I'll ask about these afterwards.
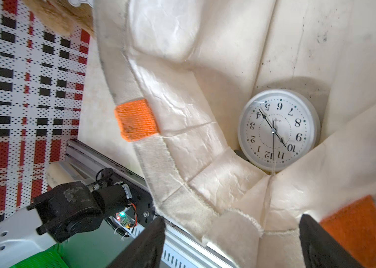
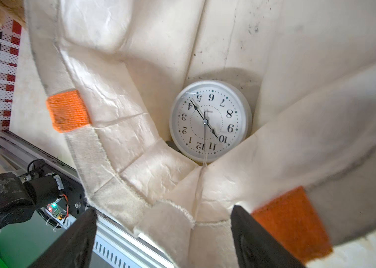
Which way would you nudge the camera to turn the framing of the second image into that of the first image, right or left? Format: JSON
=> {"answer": "left"}
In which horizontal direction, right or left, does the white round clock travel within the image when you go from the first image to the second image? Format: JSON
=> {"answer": "left"}
